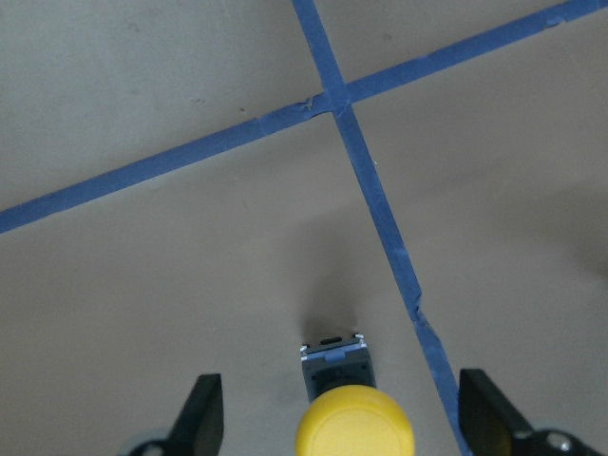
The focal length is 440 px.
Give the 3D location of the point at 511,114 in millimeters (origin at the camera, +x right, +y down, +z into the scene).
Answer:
(101, -57, 217)

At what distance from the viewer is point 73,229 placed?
0.724 ft

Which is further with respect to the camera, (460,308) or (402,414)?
(460,308)

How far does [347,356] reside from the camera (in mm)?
204

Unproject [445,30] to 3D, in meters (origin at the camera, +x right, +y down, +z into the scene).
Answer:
(0.069, -0.098, 0.217)

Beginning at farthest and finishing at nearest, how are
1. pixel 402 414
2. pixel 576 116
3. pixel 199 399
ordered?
1. pixel 576 116
2. pixel 402 414
3. pixel 199 399

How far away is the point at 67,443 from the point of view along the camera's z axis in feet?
0.730

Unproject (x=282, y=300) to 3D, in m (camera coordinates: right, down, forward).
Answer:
(-0.011, 0.035, 0.220)

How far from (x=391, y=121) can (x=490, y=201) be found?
0.207 ft

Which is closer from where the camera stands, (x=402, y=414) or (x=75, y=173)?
(x=402, y=414)

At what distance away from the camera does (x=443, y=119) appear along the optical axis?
0.713 feet

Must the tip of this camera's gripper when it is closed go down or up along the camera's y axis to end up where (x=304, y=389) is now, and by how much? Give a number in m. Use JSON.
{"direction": "down", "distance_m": 0.022}

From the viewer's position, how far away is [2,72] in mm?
219

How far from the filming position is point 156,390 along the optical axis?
222mm

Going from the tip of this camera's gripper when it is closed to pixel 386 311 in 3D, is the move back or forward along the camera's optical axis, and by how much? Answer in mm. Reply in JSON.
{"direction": "forward", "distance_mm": 59}

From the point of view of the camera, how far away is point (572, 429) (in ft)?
0.712

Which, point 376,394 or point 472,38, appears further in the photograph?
point 472,38

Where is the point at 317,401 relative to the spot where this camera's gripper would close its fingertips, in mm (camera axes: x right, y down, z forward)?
(-7, 11, 15)

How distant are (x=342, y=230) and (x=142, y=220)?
0.327 ft

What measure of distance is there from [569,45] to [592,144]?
1.98 inches

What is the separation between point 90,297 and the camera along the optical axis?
0.726 ft

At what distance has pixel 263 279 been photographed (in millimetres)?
220

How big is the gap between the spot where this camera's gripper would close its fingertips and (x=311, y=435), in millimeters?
25

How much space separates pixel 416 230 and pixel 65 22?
0.667 feet

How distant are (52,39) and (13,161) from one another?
0.211ft

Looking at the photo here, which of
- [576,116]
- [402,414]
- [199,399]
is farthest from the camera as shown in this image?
[576,116]

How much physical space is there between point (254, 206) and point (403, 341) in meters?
0.100
